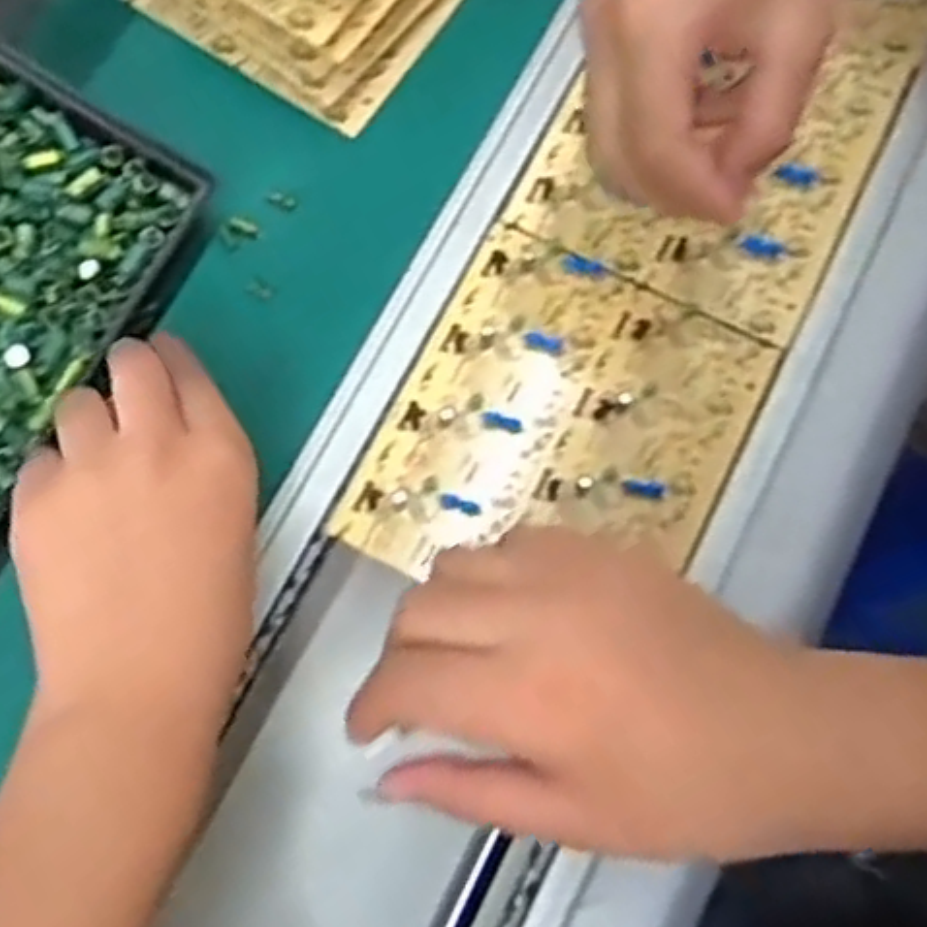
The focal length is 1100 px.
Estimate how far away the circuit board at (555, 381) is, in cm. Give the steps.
Edges: (575, 251), (417, 577)
Physical size: about 13.4 cm
Apparent size = sqrt((575 - 417)^2 + (577 - 251)^2) = 362 px
Distance = focal length * physical size / apparent size = 1100 * 13.4 / 362 = 40.7 cm
